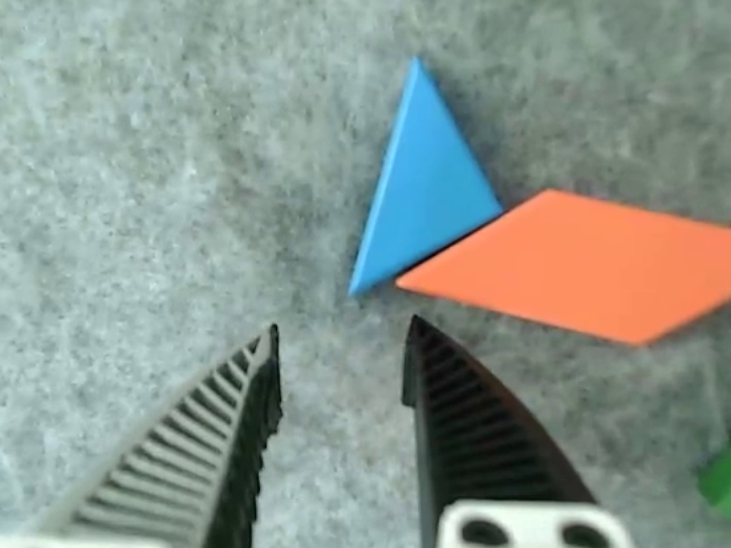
Question: Check whether the distance from the camera to the spot at pixel (353, 477) is below 6 cm. (Y/N)
Answer: N

Question: Find the real distance, not the image one, between the spot at pixel (39, 197) and the spot at pixel (116, 44). [cm] Round it. Answer in a sentence.
Answer: I'd say 4 cm.

Question: What's the depth of the spot at pixel (77, 539) in this frame? [cm] Round it. Tell me briefly.
Answer: 7 cm, roughly.

Question: Give me the range from the camera to the spot at pixel (190, 474). [cm] Round it. Answer in a sentence.
Answer: I'd estimate 8 cm.

Question: Along the viewing direction, how far away is the spot at pixel (39, 197)? [cm] Round it. Tell me briefly.
Answer: Around 12 cm.

